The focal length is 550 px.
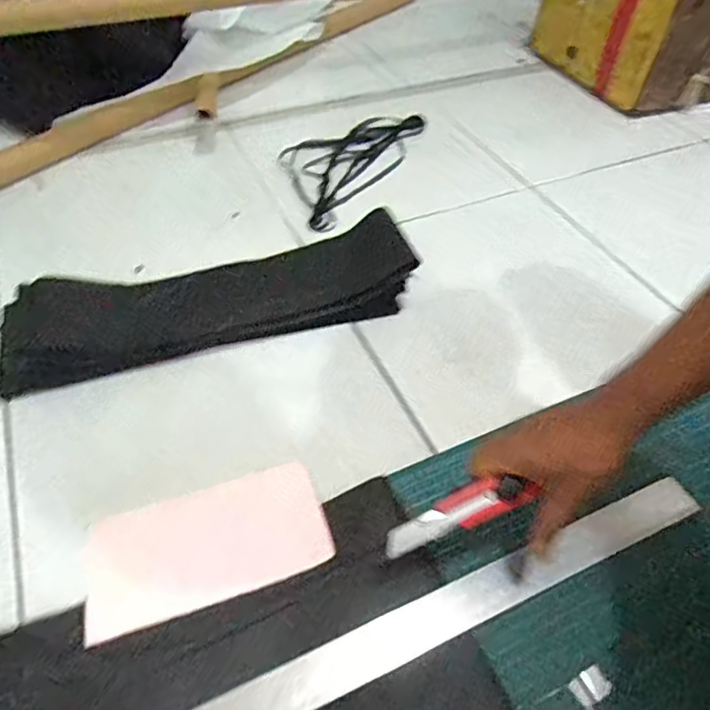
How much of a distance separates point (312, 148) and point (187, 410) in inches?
21.12

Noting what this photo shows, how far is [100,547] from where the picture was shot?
1.632 ft

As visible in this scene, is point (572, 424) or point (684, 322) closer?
point (684, 322)

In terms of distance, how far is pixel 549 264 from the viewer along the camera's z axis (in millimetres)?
769

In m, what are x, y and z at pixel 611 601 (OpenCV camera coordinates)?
(0.224, 0.215, 0.477)

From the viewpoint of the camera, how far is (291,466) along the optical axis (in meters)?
0.549

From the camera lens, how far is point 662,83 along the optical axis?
3.462 ft

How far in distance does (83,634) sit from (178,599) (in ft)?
0.251

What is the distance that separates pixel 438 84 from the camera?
1.114 m

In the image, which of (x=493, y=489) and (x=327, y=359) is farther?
(x=327, y=359)

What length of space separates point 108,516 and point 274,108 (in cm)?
85.2

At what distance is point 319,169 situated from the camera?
0.894 metres

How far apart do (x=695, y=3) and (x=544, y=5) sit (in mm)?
286

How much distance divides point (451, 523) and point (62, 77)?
1041 millimetres

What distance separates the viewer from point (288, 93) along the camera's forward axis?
108.3 centimetres

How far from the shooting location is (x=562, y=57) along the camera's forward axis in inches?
45.79

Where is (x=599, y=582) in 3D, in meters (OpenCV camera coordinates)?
(0.217, 0.202, 0.486)

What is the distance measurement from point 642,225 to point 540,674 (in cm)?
72.0

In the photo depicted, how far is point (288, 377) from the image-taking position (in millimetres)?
634

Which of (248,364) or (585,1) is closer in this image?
(248,364)

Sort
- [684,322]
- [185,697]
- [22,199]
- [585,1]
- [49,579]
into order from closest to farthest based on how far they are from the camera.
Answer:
[684,322] → [185,697] → [49,579] → [22,199] → [585,1]

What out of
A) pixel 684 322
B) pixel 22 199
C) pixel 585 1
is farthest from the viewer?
pixel 585 1

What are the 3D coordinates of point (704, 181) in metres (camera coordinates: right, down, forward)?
(0.605, -0.300, 0.949)
